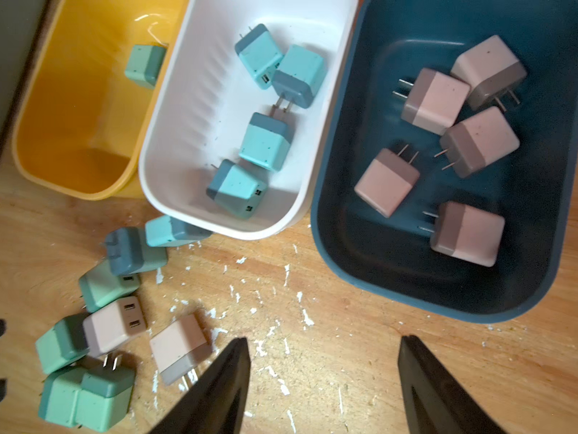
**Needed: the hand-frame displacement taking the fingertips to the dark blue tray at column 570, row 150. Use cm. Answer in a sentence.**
From the current fingertip position, the dark blue tray at column 570, row 150 is reached by moving 15.9 cm to the right, 5.0 cm up and 9.7 cm forward.

